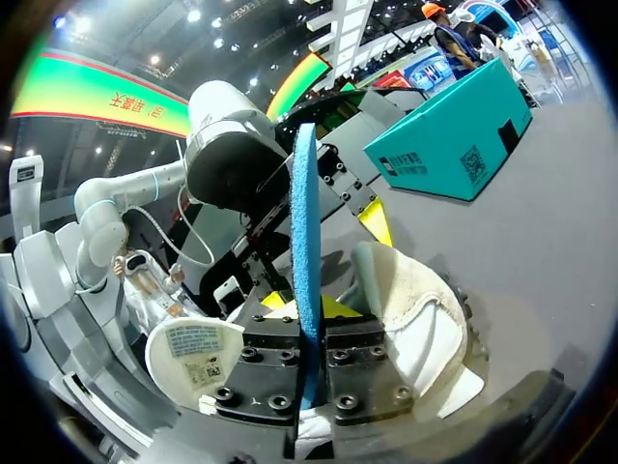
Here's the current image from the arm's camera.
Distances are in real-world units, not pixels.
distance from pixel (x=169, y=143) to pixel (x=406, y=150) is roughly 651.9 cm
In this image, the depth of pixel (x=175, y=149) is roughly 480.7 cm.
The depth of pixel (x=169, y=143) exceeds that of pixel (x=368, y=111) by 394.3 cm.
The camera depth at pixel (x=446, y=219) is 24.8 cm.
The distance between the lens and pixel (x=221, y=300) is 231.4 cm.
The distance from pixel (x=446, y=219) to pixel (x=175, y=149) is 658.9 cm.
